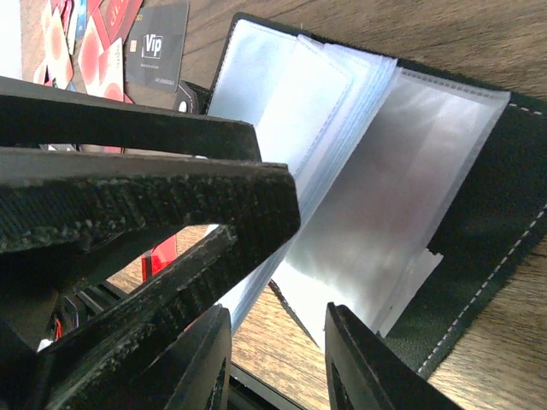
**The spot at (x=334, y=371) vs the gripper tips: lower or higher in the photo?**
In the photo, the spot at (x=334, y=371) appears lower than the gripper tips.

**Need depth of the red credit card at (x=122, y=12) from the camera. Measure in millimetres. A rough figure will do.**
Maybe 267 mm.

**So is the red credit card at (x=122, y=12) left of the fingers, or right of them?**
From what I can see, left.

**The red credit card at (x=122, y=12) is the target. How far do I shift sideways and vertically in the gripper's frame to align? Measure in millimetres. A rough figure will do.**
You'd move 126 mm left and 100 mm up.

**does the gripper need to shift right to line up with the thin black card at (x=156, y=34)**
No

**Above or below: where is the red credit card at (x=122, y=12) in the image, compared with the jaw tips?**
In the image, the red credit card at (x=122, y=12) is above the jaw tips.

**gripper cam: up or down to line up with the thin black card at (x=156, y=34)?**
Up, in the image.

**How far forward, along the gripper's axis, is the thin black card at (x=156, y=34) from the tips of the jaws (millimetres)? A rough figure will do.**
185 mm from the fingertips.

